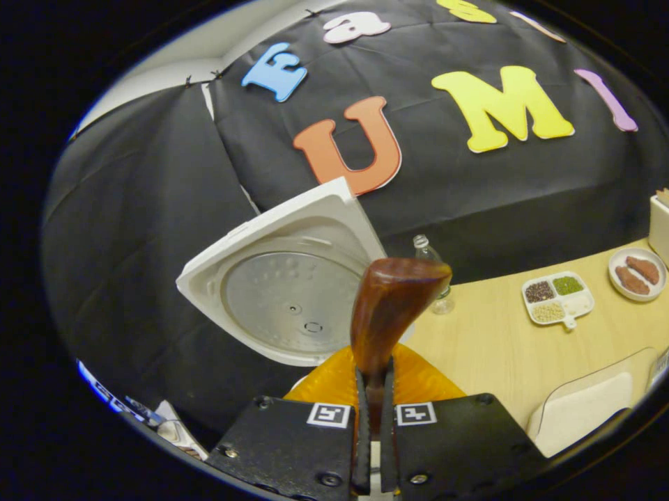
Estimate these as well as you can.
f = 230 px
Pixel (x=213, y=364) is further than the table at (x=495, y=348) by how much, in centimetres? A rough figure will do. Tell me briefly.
Close to 44 cm.
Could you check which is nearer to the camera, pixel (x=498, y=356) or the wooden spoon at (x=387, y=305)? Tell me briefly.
The nearer one is the wooden spoon at (x=387, y=305).
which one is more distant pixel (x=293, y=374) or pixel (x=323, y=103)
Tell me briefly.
Pixel (x=293, y=374) is more distant.
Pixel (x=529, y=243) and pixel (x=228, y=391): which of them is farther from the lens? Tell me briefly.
Pixel (x=228, y=391), by depth.
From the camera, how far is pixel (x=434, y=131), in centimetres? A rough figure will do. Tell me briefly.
45 cm, roughly.
